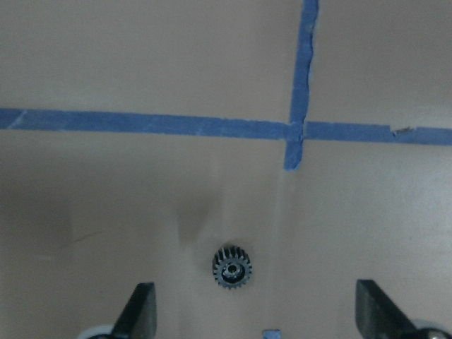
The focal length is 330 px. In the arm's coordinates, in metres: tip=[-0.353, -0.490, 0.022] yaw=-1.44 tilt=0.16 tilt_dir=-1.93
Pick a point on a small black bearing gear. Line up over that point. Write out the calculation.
Small black bearing gear: pixel (231, 264)
Going straight down, the gripper lands at: (244, 265)
Error right in the image ≈ -0.007 m
Error up in the image ≈ 0.001 m
Image right, in the arm's axes = (cos(yaw), sin(yaw)) = (cos(-1.44), sin(-1.44)) = (0.130, -0.991)
Image up, in the arm's axes = (-sin(yaw), cos(yaw)) = (0.991, 0.130)
Move = error right × image right + error up × image up = -0.007 × (0.130, -0.991) + 0.001 × (0.991, 0.130) = (0.000, 0.007) m
New position = tip + move = (-0.353, -0.490) + (0.000, 0.007) = (-0.353, -0.483) m
Distance to move = √(0.000² + 0.007²) = 0.007 m
Lined up to begin with (within 0.02 m)? 0.007 < 0.02, so yes
